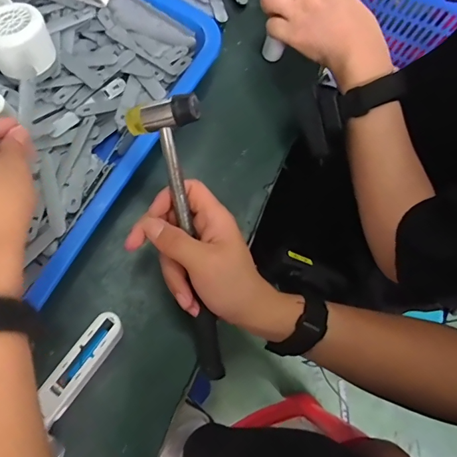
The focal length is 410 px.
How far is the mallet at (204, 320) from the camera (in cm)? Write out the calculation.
Edge pixels: (175, 94), (212, 379)
Actual size ~ 24.1 cm
Size in pixels = sqrt((212 - 175)**2 + (379 - 94)**2) = 287 px
Depth = focal length * actual size / size in pixels = 410 * 24.1 / 287 = 34.4 cm
